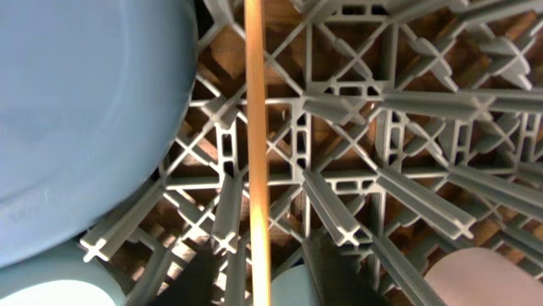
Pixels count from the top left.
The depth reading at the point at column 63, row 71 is 8.8 cm.
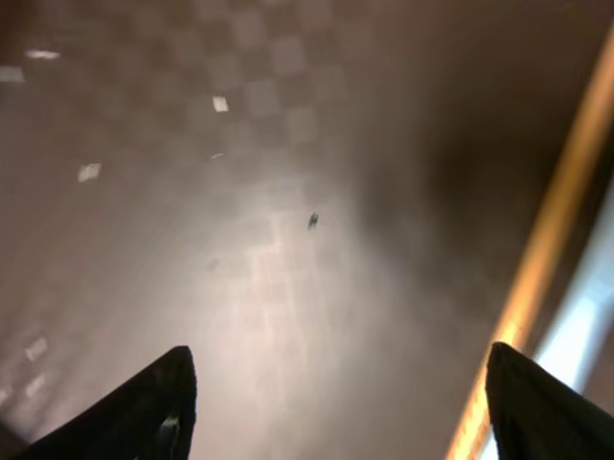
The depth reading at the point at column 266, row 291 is 17.1 cm.
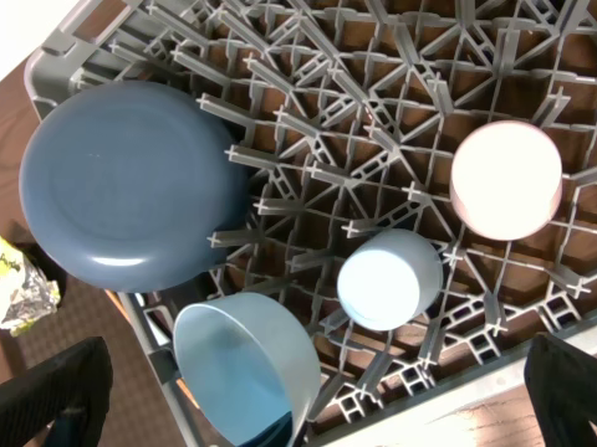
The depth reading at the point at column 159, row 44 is 46.3 cm.
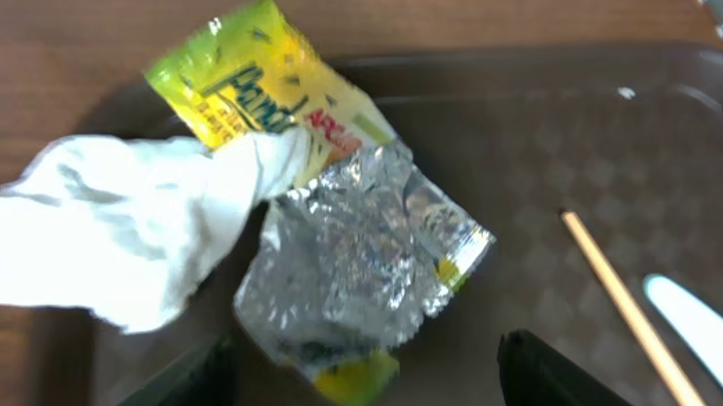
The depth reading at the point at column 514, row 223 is 17.5 cm.
